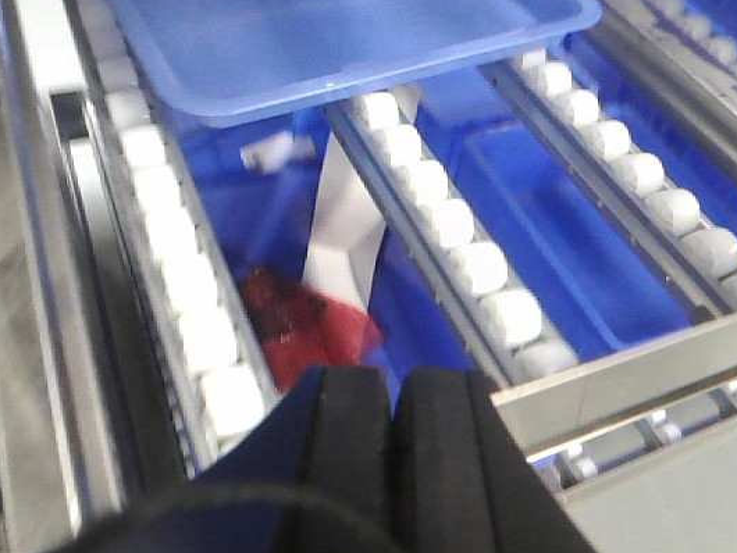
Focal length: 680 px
Need depth of the shallow light-blue plastic tray seen at x=327, y=28 from the camera. A rough figure will do.
Answer:
19 inches
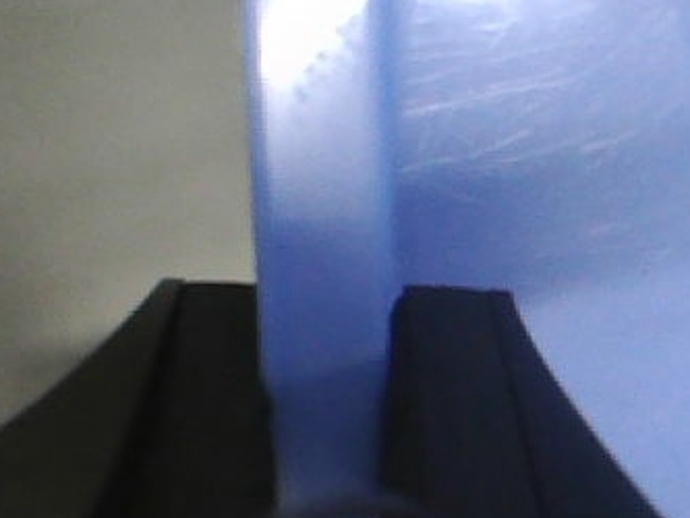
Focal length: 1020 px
Need depth of the blue tray seen at x=668, y=100 from the camera. A rough figure will do.
Answer:
5 inches
